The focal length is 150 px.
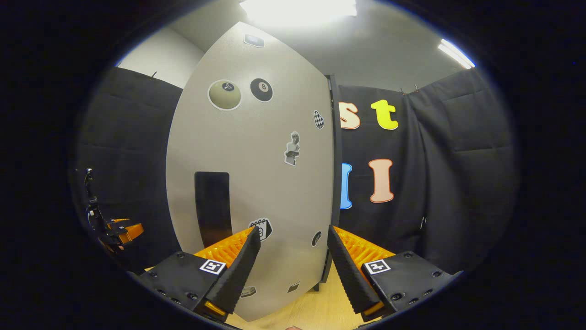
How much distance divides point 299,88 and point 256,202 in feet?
0.86

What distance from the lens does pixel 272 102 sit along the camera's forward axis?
209mm

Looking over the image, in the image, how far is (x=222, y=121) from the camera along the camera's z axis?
149 mm

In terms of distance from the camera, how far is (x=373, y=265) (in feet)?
0.20

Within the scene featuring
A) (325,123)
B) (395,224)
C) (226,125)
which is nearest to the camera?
(226,125)

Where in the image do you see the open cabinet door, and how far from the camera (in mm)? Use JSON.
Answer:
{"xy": [256, 183], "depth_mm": 187}

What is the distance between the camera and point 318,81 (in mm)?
332

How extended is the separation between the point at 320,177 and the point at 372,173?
65.2 cm

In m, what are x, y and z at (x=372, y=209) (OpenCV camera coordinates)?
(0.479, 0.281, 0.779)

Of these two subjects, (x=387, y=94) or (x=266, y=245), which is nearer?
(x=266, y=245)

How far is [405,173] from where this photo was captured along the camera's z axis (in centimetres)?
75.2

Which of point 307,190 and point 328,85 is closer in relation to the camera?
point 307,190

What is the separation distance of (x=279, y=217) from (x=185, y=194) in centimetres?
14.4

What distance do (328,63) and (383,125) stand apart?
71.6 centimetres

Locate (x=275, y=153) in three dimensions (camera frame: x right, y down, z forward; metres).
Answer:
(-0.027, -0.025, 0.215)

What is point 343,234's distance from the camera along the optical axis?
0.12m

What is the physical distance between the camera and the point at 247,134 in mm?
176

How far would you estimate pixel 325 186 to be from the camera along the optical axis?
330 mm
